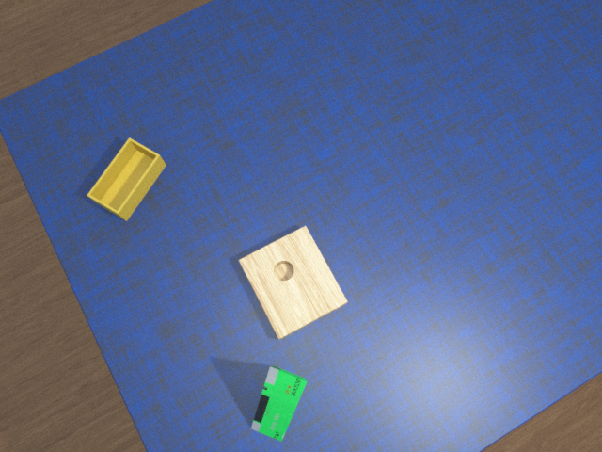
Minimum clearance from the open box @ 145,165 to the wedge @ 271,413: 0.297 metres
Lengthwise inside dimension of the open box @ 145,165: 0.095 metres
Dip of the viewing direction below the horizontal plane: 75°
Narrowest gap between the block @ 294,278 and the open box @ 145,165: 0.175 metres
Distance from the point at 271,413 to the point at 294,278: 0.174 metres
